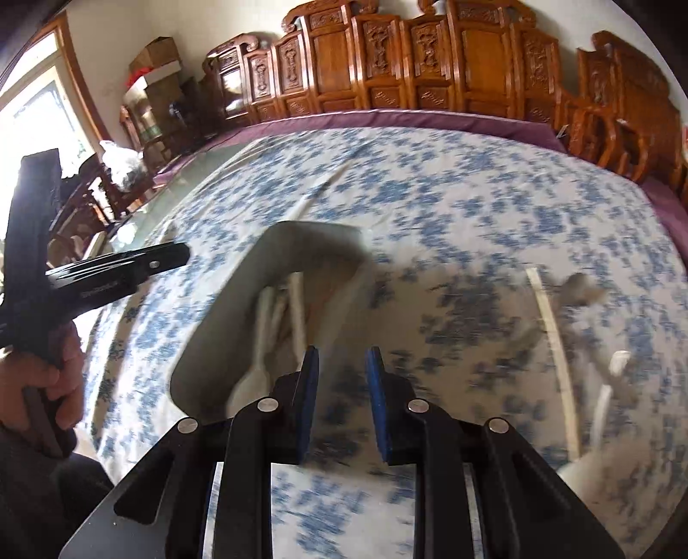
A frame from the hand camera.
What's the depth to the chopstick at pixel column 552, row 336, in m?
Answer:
about 0.185 meters
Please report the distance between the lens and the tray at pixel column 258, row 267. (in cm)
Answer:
about 26.5 centimeters
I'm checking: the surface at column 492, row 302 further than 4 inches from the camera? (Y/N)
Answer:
Y
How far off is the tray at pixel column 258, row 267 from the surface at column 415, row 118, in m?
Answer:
about 0.931 meters
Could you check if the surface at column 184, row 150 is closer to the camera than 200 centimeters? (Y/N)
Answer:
Y
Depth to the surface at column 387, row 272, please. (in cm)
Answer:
about 27.0 centimeters
